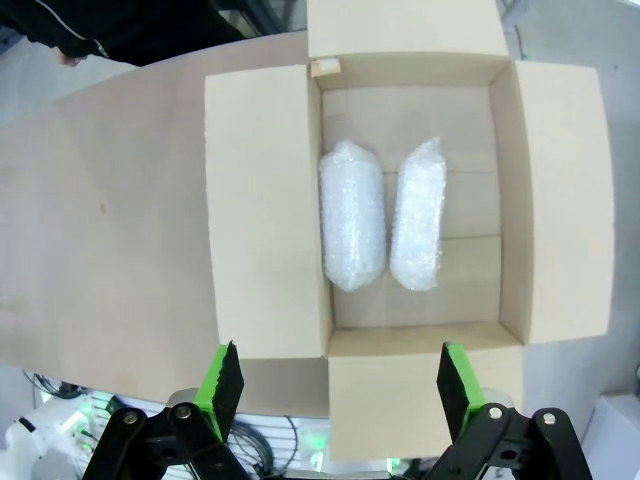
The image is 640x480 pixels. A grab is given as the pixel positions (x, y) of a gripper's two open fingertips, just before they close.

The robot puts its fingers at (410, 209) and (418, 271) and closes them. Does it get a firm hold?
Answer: No

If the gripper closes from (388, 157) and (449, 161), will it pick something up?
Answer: No

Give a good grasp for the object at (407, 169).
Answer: [[386, 211], [446, 215]]

